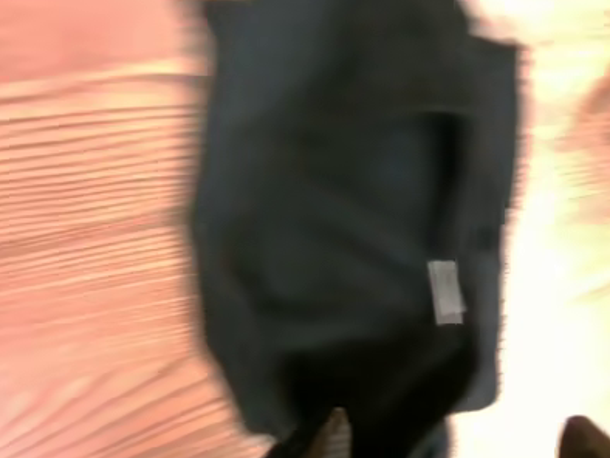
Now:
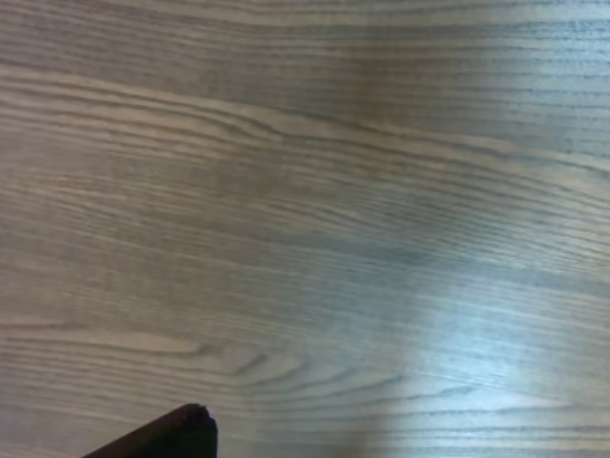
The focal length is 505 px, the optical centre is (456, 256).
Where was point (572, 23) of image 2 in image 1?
out of view
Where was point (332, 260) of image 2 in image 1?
out of view
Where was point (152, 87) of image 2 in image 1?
out of view
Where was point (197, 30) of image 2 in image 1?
out of view
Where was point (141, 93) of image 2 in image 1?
out of view
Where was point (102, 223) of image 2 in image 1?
out of view
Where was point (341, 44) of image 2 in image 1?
out of view
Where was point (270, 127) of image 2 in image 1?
out of view
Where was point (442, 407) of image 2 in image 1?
[165, 392]
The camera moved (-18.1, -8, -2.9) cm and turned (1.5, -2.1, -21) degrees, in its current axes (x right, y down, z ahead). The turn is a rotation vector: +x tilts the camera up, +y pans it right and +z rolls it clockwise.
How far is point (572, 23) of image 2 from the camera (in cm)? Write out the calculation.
Match in image 1: out of view, so can't triangulate
Depth by eye ≈ 25.1 cm
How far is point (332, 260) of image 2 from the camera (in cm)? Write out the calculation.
Match in image 1: out of view, so can't triangulate
Depth by eye ≈ 30.8 cm
